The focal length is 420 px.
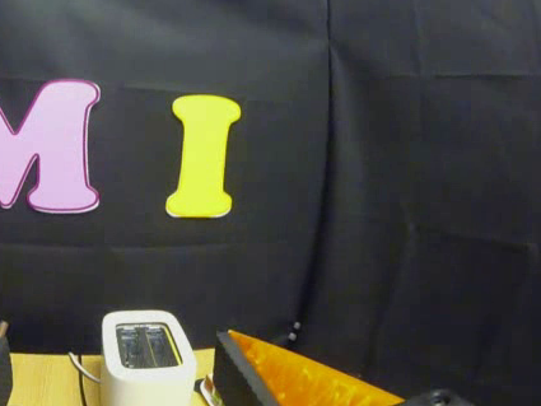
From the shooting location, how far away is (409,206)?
951 mm

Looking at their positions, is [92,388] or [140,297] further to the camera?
[140,297]

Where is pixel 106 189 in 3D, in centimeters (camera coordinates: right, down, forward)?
(-34.6, -3.2, 81.5)

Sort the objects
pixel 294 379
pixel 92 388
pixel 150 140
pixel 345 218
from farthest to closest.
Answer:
pixel 345 218 > pixel 150 140 > pixel 92 388 > pixel 294 379

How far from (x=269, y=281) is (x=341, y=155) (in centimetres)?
41.3

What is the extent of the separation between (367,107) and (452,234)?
16.51 inches

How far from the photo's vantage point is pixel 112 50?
2.535ft

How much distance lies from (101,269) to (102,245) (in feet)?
0.213

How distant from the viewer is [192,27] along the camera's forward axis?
86.2 cm

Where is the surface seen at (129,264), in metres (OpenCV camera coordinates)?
(-0.308, 0.160, 0.870)

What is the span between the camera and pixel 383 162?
1000mm

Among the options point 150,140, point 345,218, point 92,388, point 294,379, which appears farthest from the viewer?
point 345,218

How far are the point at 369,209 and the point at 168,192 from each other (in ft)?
1.653

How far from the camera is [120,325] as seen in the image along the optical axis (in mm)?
600

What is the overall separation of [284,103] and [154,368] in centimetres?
75.9

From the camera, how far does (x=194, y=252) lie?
94.5cm

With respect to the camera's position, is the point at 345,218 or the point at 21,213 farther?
the point at 345,218

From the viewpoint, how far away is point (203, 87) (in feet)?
2.936

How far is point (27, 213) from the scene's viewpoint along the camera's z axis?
2.412ft

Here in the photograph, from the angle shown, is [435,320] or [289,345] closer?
[435,320]

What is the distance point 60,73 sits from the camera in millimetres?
722

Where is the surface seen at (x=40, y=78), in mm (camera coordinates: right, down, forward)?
(-458, -293, 701)

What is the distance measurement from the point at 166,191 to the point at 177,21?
0.449 m
